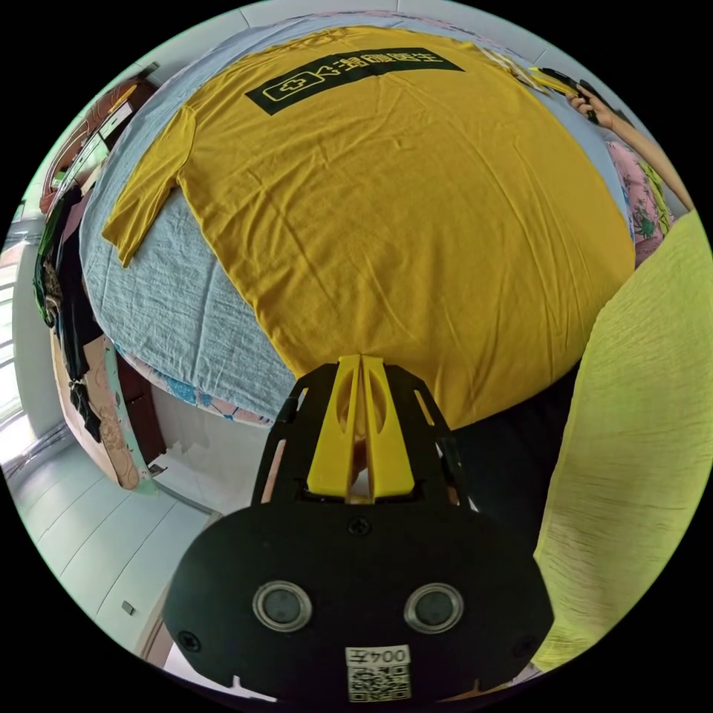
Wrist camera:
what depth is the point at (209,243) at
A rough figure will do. Approximately 8 inches.
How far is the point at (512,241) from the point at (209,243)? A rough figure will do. Approximately 15 inches.
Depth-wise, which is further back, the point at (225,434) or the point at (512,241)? The point at (225,434).
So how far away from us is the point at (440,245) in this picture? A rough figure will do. Approximately 8 inches.
